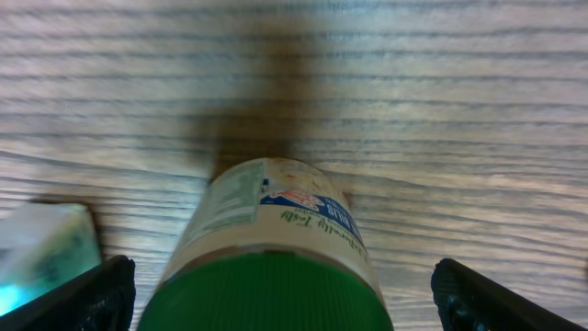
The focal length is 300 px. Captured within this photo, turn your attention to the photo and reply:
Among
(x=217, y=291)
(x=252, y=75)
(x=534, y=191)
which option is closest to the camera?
(x=217, y=291)

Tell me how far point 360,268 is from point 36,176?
137 millimetres

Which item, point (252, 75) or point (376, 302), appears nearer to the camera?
point (376, 302)

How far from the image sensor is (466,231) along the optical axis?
14.2 centimetres

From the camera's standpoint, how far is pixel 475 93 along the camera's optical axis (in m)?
0.12

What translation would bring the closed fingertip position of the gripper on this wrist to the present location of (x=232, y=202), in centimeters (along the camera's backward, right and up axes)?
(0.4, -1.8, 2.3)

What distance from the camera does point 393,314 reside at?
0.16 metres

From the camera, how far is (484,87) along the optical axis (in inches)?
4.53

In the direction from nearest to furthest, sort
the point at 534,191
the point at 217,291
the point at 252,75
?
the point at 217,291 → the point at 252,75 → the point at 534,191

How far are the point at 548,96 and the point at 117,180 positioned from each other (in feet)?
0.59

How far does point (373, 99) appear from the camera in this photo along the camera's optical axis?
116 millimetres

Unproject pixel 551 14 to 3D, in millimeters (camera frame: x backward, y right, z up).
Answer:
(-106, 93, 54)

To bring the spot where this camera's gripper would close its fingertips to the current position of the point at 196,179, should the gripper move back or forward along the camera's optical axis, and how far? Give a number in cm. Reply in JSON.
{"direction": "forward", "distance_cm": 3.3}

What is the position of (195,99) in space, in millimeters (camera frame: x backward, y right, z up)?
(-114, -37, 25)

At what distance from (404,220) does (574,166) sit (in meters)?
0.08

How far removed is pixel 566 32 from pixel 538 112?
0.097 feet

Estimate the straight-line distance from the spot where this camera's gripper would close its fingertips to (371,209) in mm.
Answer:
57

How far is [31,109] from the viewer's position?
11.4 cm

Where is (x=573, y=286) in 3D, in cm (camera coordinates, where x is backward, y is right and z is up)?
(-15.7, 15.0, -6.5)

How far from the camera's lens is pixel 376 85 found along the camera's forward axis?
0.374 ft

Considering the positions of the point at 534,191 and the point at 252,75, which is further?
the point at 534,191

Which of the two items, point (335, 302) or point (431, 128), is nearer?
point (335, 302)

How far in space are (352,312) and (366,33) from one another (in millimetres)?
91

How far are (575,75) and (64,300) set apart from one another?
0.18 meters

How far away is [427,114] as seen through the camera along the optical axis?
11.9 centimetres

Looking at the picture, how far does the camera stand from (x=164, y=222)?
0.445 ft

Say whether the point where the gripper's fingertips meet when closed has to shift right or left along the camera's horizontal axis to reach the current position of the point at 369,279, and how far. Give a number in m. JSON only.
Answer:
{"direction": "right", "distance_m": 0.021}
